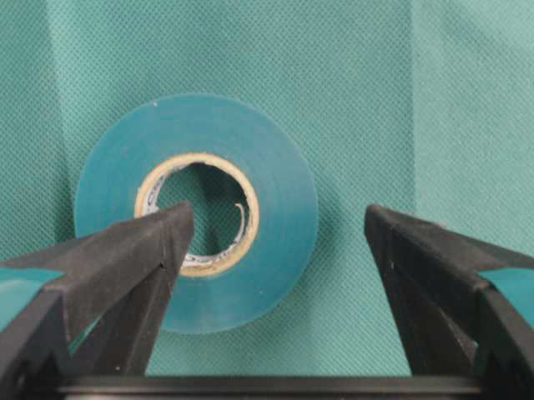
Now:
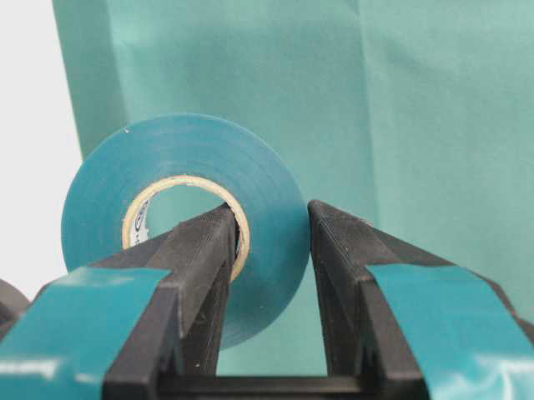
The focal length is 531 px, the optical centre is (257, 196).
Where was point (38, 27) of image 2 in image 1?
out of view
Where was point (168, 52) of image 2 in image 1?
out of view
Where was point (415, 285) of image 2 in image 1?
on the gripper
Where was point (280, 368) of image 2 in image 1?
out of view
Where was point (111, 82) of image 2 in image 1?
[28, 12]
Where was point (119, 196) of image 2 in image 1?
moved
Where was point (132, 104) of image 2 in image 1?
[58, 48]
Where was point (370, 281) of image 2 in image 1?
on the gripper
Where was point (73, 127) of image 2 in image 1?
out of view
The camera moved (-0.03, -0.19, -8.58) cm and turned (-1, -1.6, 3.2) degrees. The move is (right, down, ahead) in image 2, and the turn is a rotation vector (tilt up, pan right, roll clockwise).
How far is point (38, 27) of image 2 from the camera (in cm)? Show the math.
Match in image 1: out of view, so can't triangulate
Depth by eye ≈ 24.5 cm
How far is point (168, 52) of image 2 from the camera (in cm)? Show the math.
Match in image 1: out of view, so can't triangulate
Depth by eye ≈ 24.6 cm
